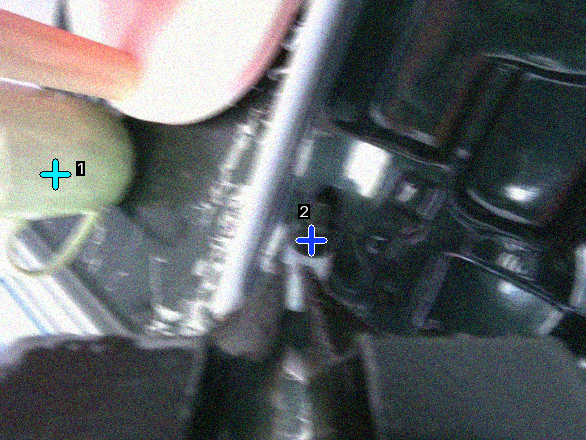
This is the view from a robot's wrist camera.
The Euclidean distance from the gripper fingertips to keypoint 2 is 15 millimeters.
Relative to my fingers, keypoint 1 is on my left.
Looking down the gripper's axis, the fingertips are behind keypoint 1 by 86 millimeters.
